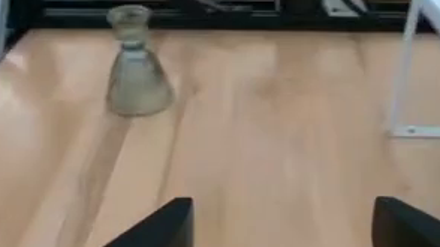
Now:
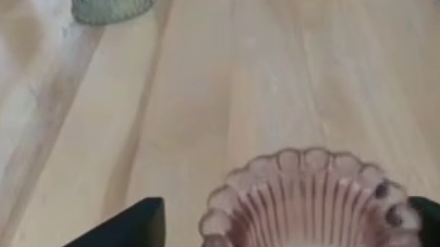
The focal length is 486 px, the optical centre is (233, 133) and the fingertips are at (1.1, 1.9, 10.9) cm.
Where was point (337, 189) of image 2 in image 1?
out of view
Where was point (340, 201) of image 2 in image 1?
out of view
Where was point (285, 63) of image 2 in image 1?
[268, 175]
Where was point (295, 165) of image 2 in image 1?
out of view
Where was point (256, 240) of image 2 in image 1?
out of view
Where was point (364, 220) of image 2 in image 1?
out of view
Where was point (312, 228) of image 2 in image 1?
out of view
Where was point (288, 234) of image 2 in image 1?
out of view
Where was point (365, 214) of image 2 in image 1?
out of view
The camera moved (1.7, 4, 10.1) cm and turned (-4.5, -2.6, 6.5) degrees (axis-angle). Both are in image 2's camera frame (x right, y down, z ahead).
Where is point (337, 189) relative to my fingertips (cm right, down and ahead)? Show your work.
Match in image 1: out of view, so can't triangulate
Estimated depth ≈ 9.5 cm
Right of the camera = (x − centre x) × depth ÷ focal length = (337 − 233) × 9.5 ÷ 486 = 2.0 cm
Down from the camera = (y − centre y) × depth ÷ focal length = (189 − 133) × 9.5 ÷ 486 = 1.1 cm
Offset = (right, down, depth) − fingertips = (2.0, 1.1, 9.5) − (1.1, 1.9, 10.9) = (0.9, -0.8, -1.4) cm
Between the fingers? maybe
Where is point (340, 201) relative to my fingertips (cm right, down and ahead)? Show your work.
Match in image 1: out of view, so can't triangulate
Estimated depth ≈ 9.5 cm
Right of the camera = (x − centre x) × depth ÷ focal length = (340 − 233) × 9.5 ÷ 486 = 2.1 cm
Down from the camera = (y − centre y) × depth ÷ focal length = (201 − 133) × 9.5 ÷ 486 = 1.3 cm
Offset = (right, down, depth) − fingertips = (2.1, 1.3, 9.5) − (1.1, 1.9, 10.9) = (1.0, -0.6, -1.4) cm
Between the fingers? yes
